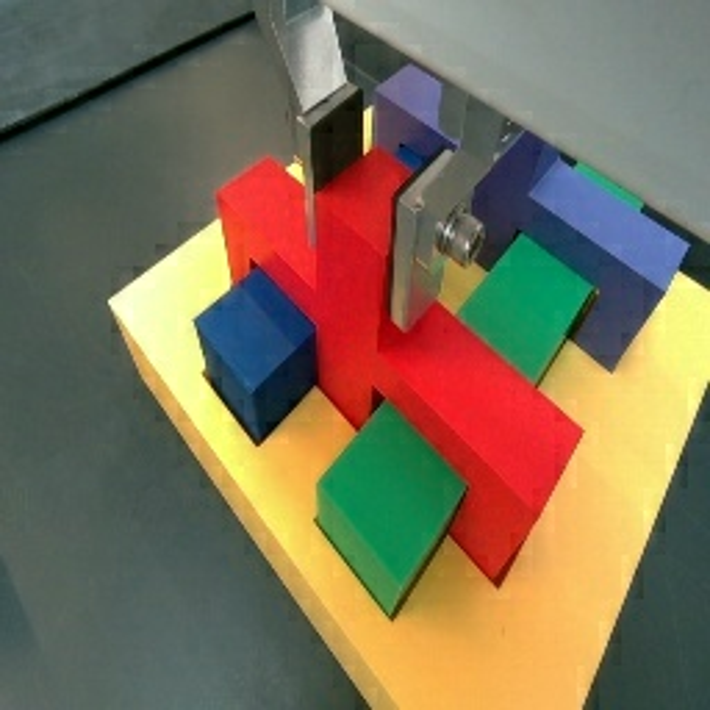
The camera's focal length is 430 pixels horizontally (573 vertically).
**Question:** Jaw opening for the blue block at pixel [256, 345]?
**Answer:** Roughly 4.4 cm.

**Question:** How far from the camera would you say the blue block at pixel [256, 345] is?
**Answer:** Roughly 16.7 cm.

